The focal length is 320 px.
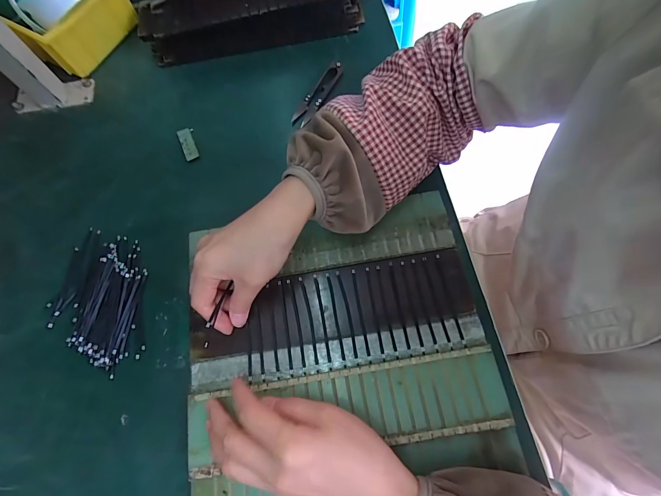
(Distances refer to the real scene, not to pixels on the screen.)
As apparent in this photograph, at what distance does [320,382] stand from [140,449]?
0.17 m

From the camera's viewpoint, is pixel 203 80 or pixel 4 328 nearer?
pixel 4 328

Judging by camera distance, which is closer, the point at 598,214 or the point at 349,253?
the point at 598,214

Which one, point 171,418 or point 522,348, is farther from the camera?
point 522,348

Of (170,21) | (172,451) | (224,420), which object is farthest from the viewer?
(170,21)

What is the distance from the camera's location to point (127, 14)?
431mm

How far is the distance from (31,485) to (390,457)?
12.08 inches

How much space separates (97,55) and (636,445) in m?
0.68

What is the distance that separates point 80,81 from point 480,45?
1.552 ft

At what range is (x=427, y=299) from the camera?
12.08 inches

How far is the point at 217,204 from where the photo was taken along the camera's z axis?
0.36 m

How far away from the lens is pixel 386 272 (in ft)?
1.04

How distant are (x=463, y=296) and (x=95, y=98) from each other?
49.8 cm

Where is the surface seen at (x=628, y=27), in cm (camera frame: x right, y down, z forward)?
(16.5, -12.2, 17.9)

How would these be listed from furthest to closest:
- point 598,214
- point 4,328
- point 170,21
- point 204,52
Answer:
point 204,52 → point 170,21 → point 4,328 → point 598,214

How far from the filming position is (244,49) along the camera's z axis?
0.43 m

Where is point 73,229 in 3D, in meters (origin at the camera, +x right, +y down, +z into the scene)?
(-0.281, -0.020, 0.354)

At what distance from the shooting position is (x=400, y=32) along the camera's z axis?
50.80 inches

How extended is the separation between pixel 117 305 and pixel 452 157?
375mm

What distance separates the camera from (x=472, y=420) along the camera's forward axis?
0.26 m

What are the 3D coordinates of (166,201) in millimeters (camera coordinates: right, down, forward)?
(-185, -53, 365)

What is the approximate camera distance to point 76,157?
0.39 metres

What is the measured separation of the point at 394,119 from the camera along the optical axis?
0.967 ft
